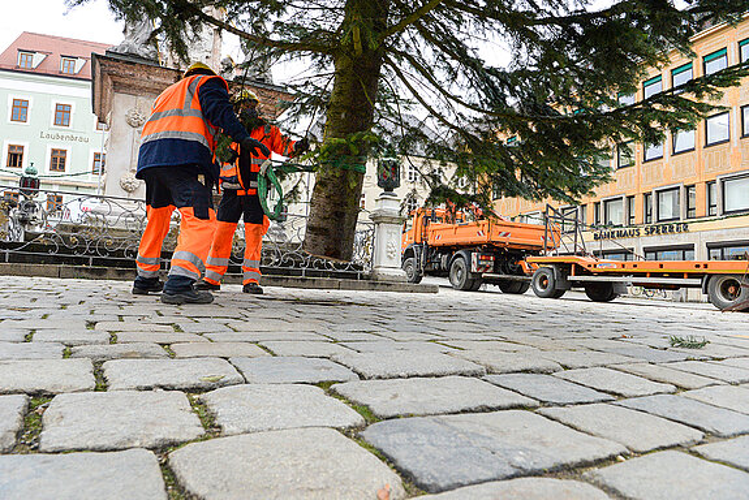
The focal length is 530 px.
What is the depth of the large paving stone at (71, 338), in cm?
261.5
